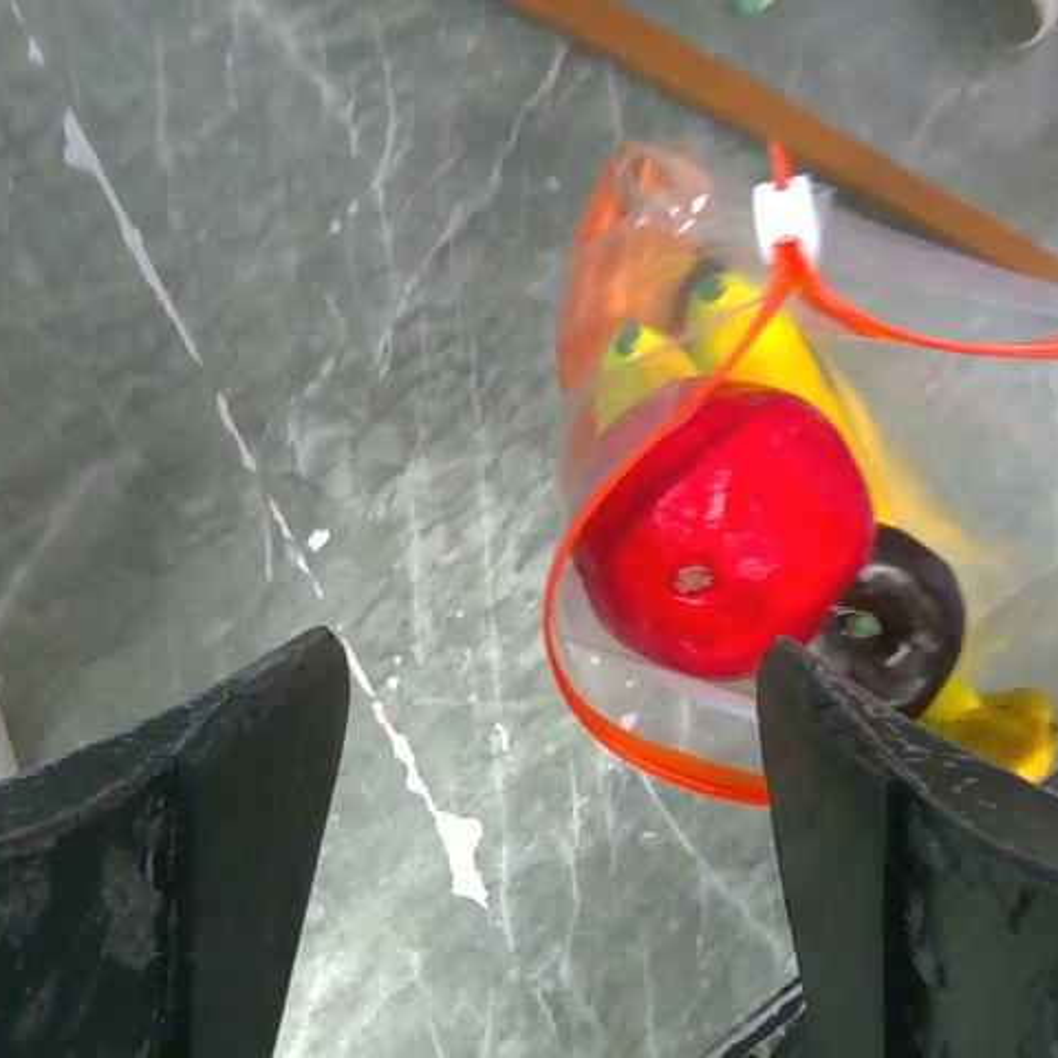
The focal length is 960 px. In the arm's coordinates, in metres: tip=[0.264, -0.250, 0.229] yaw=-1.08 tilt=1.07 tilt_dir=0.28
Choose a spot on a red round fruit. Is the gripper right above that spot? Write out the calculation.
Red round fruit: at (726, 532)
Spot straight below the gripper: (366, 659)
Gap right in the picture ≈ 0.053 m
Gap up in the picture ≈ 0.027 m
Picture right, in the arm's axes = (cos(yaw), sin(yaw)) = (cos(-1.08), sin(-1.08)) = (0.471, -0.882)
Picture up, in the arm's axes = (-sin(yaw), cos(yaw)) = (0.882, 0.471)
Move = gap right * picture right + gap up * picture up = 0.053 * (0.471, -0.882) + 0.027 * (0.882, 0.471) = (0.049, -0.034) m
Target = tip + move = (0.264, -0.250) + (0.049, -0.034) = (0.313, -0.284) m
Distance to move = sqrt(0.049^2 + (-0.034)^2) = 0.060 m
Lined up (within 0.02 m)? 0.060 >= 0.02, so no
